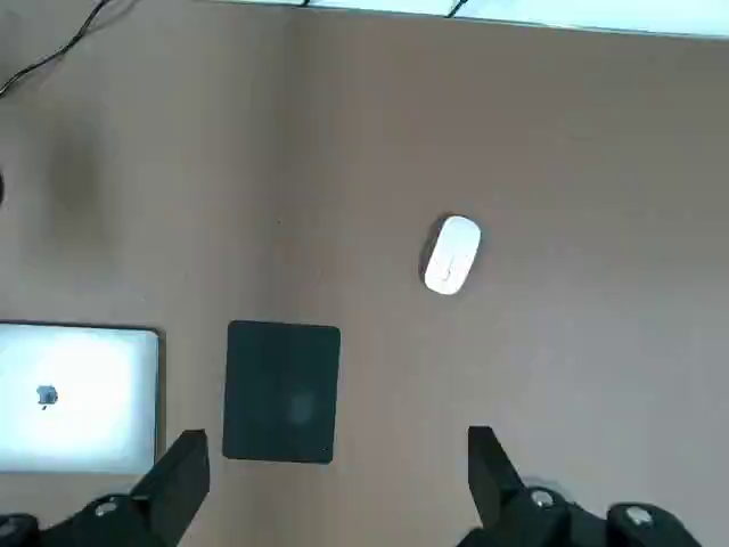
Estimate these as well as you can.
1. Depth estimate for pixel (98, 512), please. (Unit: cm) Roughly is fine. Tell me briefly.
The estimated depth of pixel (98, 512) from the camera is 9cm.
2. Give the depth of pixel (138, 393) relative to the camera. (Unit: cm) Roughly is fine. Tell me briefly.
From the viewpoint of this photo, pixel (138, 393) is 63cm away.
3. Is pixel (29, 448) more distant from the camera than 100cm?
nope
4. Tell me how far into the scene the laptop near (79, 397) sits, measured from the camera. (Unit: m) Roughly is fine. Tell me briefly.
The laptop near (79, 397) is at a depth of 0.63m.
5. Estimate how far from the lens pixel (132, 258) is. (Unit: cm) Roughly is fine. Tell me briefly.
Relative to the camera, pixel (132, 258) sits at a depth of 63cm.
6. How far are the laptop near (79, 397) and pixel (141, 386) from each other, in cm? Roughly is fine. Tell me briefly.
A string stretched from the laptop near (79, 397) to pixel (141, 386) would measure 9cm.
